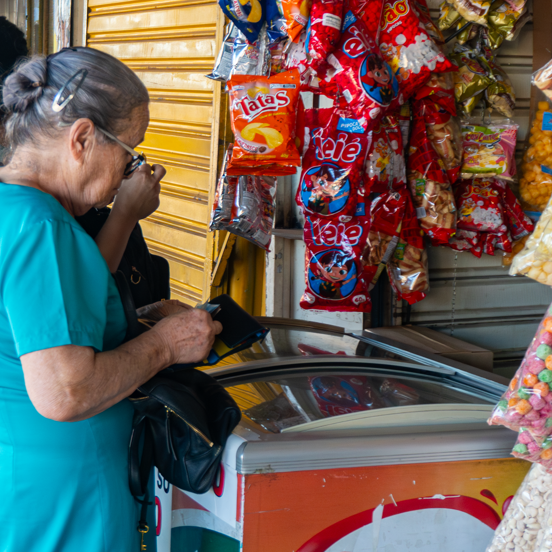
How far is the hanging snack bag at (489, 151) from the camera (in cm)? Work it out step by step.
Opposite edges: (462, 150), (514, 150)
Actual size ~ 15.8 cm
Size in pixels = 514 - 462 = 52 px
Focal length ~ 1110 px
Depth = focal length * actual size / size in pixels = 1110 * 15.8 / 52 = 337.3 cm
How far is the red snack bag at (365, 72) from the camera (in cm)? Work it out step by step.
Opposite edges: (346, 13), (381, 116)
Actual size ~ 31.3 cm
Size in pixels = sqrt((381 - 346)**2 + (116 - 13)**2) = 109 px
Depth = focal length * actual size / size in pixels = 1110 * 31.3 / 109 = 318.7 cm
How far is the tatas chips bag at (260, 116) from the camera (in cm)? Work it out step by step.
Opposite edges: (261, 75), (261, 175)
Actual size ~ 29.6 cm
Size in pixels = 175 - 75 = 100 px
Depth = focal length * actual size / size in pixels = 1110 * 29.6 / 100 = 328.6 cm
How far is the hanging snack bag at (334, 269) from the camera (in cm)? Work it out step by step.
Opposite edges: (338, 215), (338, 311)
Actual size ~ 29.0 cm
Size in pixels = 311 - 215 = 96 px
Depth = focal length * actual size / size in pixels = 1110 * 29.0 / 96 = 335.3 cm
